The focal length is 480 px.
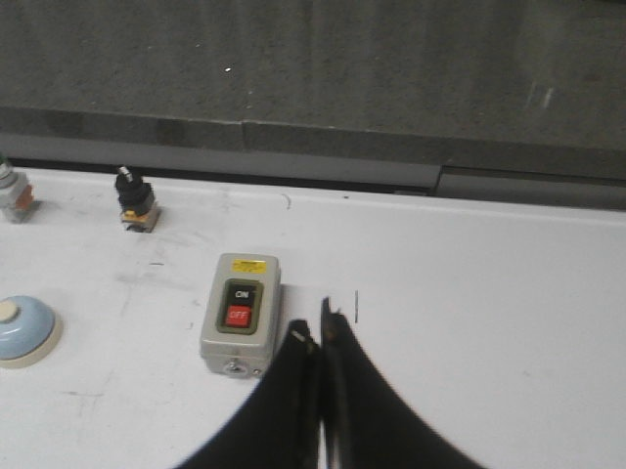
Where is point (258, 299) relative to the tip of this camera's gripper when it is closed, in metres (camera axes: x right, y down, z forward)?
(-0.046, 0.032, 0.285)

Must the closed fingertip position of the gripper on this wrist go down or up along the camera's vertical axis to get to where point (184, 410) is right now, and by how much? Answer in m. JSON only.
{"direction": "down", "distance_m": 0.119}

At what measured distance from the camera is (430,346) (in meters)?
0.437

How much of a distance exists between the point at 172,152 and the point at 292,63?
0.604 feet

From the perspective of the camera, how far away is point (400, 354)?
1.413ft

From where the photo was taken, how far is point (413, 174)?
21.99 inches

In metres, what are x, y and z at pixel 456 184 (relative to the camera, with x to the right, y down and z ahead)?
(0.170, -0.045, 0.563)

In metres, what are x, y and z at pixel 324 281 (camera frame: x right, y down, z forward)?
(0.014, 0.059, 0.483)

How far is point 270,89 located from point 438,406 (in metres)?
0.374

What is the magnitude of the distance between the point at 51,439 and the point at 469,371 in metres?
0.342

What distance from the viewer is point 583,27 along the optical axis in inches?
27.55

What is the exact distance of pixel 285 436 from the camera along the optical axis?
0.223 feet

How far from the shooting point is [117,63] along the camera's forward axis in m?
0.582

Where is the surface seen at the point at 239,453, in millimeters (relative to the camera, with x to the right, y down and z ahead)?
(-9, 30, 64)

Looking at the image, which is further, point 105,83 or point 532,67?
point 532,67

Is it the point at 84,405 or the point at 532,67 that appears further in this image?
the point at 532,67

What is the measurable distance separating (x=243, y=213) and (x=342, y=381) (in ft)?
1.540

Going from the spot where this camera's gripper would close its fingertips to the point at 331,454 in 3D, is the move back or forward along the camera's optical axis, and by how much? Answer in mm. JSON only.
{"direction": "back", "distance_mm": 28}

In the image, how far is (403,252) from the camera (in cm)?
51.2

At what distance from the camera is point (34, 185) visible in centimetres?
56.5

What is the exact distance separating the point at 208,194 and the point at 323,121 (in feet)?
0.528

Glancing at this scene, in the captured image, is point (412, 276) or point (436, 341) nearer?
point (436, 341)

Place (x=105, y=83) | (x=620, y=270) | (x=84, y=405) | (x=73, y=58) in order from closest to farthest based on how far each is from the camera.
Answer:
(x=84, y=405), (x=620, y=270), (x=105, y=83), (x=73, y=58)

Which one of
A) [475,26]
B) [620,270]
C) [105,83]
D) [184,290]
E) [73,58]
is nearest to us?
[184,290]

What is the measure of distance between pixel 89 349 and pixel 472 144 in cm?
41.7

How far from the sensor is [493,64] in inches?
24.10

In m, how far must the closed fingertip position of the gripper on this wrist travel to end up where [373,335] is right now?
0.339
